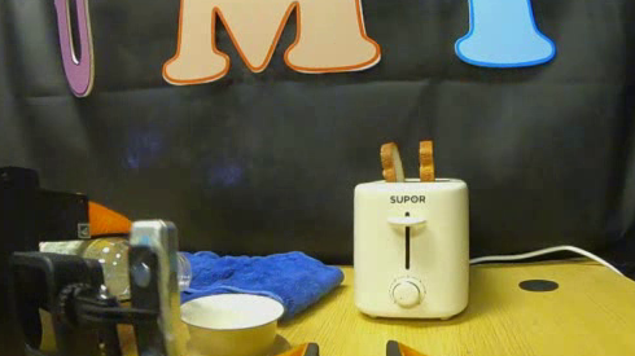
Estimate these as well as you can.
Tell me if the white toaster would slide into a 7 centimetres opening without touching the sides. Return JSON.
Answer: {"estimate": false}
